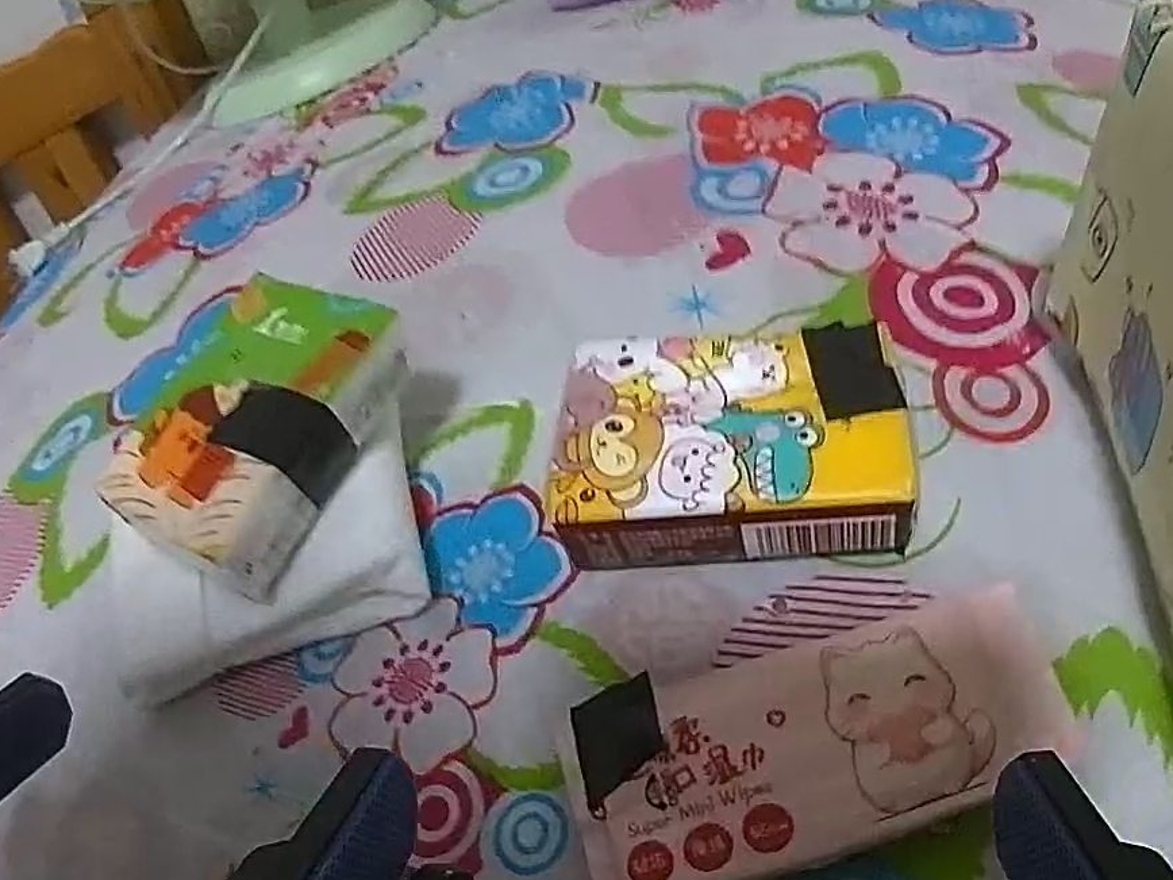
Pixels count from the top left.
- length of the yellow cartoon tissue pack at (697, 450) (inches): 2.9
